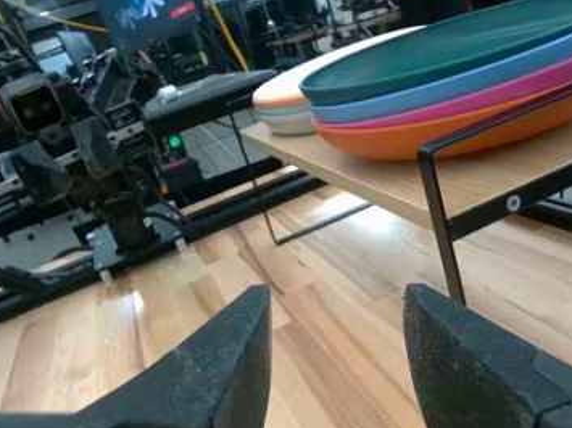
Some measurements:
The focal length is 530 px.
[INFO] the orange plate at 389,144 left/right of gripper: right
[INFO] the light blue plate at 514,66 offset above or below gripper aim (wrist camera): up 0.035 meters
[INFO] move to the dark teal plate at 489,34 in tool frame: right 0.127 meters / up 0.045 meters / forward 0.299 meters
